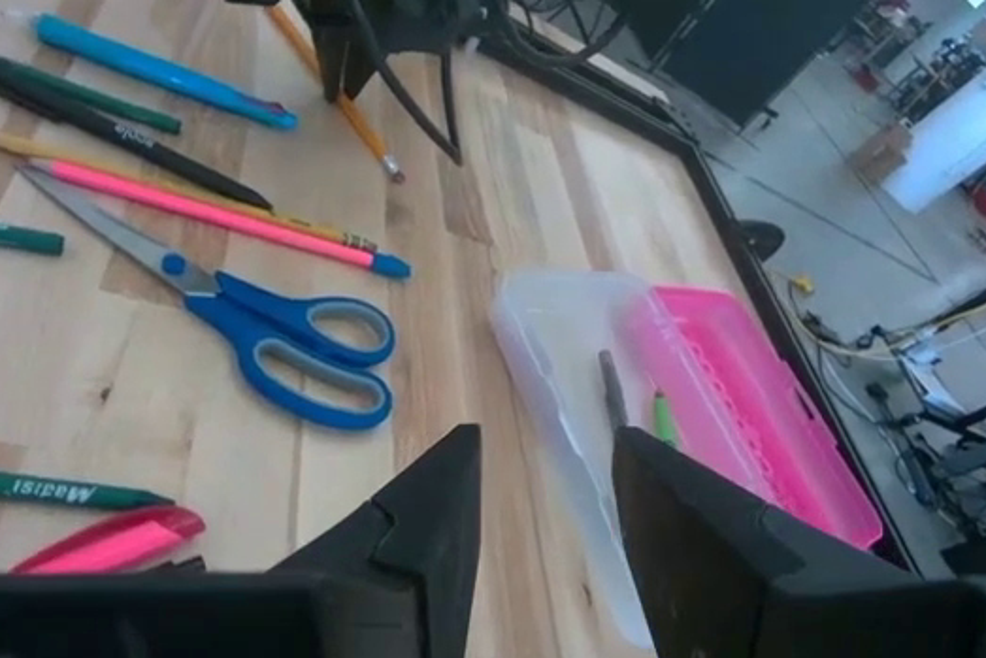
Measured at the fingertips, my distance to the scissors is 21 centimeters.
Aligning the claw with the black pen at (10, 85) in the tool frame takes 24 centimeters left and 7 centimeters up.
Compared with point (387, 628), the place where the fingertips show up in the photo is higher.
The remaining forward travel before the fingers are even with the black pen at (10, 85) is 21 centimeters.
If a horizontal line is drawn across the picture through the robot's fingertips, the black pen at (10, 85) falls above it.
